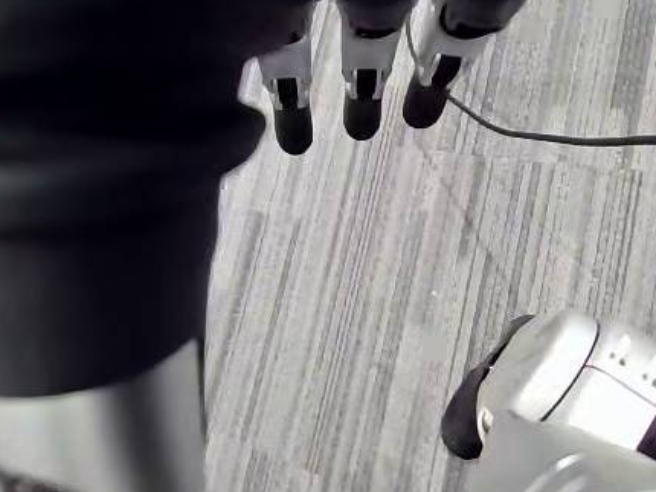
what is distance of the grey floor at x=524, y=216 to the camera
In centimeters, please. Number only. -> 59.2
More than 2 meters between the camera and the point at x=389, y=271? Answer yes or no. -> No
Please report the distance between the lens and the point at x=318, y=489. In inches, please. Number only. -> 25.3
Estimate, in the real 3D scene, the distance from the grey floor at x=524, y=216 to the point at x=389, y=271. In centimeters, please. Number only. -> 18.5
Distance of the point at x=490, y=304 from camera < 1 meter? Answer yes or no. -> Yes
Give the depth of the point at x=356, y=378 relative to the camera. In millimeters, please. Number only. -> 643
